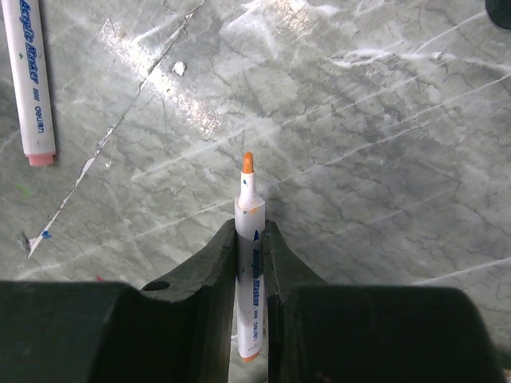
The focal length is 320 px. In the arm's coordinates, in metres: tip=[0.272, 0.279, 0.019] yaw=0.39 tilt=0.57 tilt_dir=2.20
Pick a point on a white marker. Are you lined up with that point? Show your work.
White marker: pixel (249, 205)
Spot straight below the gripper: (250, 228)
Gap right in the picture ~ 0.004 m
Gap up in the picture ~ 0.020 m
Picture right, in the arm's axes = (cos(yaw), sin(yaw)) = (cos(0.39), sin(0.39)) = (0.925, 0.380)
Picture up, in the arm's axes = (-sin(yaw), cos(yaw)) = (-0.380, 0.925)
Move = gap right * picture right + gap up * picture up = 0.004 * (0.925, 0.380) + 0.020 * (-0.380, 0.925) = (-0.004, 0.020) m
Target = tip + move = (0.272, 0.279) + (-0.004, 0.020) = (0.268, 0.299) m
Distance to move = sqrt((-0.004)**2 + 0.020**2) = 0.02040 m
Lined up (within 0.02 m)? 0.02040 >= 0.02, so no
